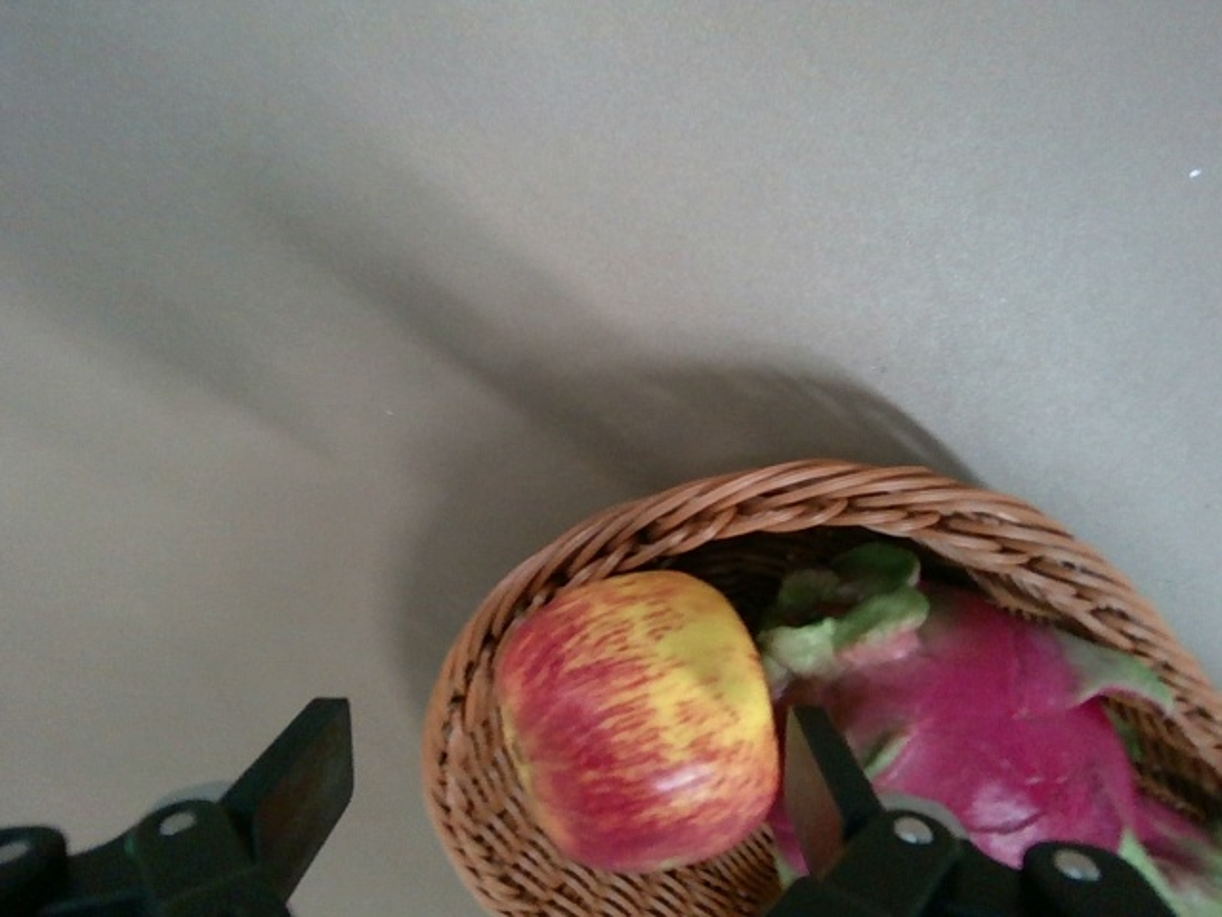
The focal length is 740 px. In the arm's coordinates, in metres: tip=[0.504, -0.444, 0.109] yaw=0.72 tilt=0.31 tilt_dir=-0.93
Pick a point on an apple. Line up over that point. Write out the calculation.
Apple: at (631, 682)
Where the gripper would land: (570, 746)
Offset right in the picture ≈ 0.014 m
Offset up in the picture ≈ 0.013 m
Picture right, in the arm's axes = (cos(yaw), sin(yaw)) = (cos(0.72), sin(0.72)) = (0.752, 0.659)
Picture up, in the arm's axes = (-sin(yaw), cos(yaw)) = (-0.659, 0.752)
Move = offset right · picture right + offset up · picture up = 0.014 · (0.752, 0.659) + 0.013 · (-0.659, 0.752) = (0.002, 0.019) m
Target = tip + move = (0.504, -0.444) + (0.002, 0.019) = (0.506, -0.425) m
Distance to move = √(0.002² + 0.019²) = 0.019 m
Lined up to begin with (within 0.02 m)? 0.019 < 0.02, so yes
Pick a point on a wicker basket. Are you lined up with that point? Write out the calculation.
Wicker basket: at (736, 530)
Where the gripper would land: (570, 746)
Offset right in the picture ≈ 0.041 m
Offset up in the picture ≈ 0.029 m
Picture right, in the arm's axes = (cos(yaw), sin(yaw)) = (cos(0.72), sin(0.72)) = (0.752, 0.659)
Picture up, in the arm's axes = (-sin(yaw), cos(yaw)) = (-0.659, 0.752)
Move = offset right · picture right + offset up · picture up = 0.041 · (0.752, 0.659) + 0.029 · (-0.659, 0.752) = (0.012, 0.049) m
Target = tip + move = (0.504, -0.444) + (0.012, 0.049) = (0.516, -0.395) m
Distance to move = √(0.012² + 0.049²) = 0.050 m
Lined up (within 0.02 m)? 0.050 ≥ 0.02, so no
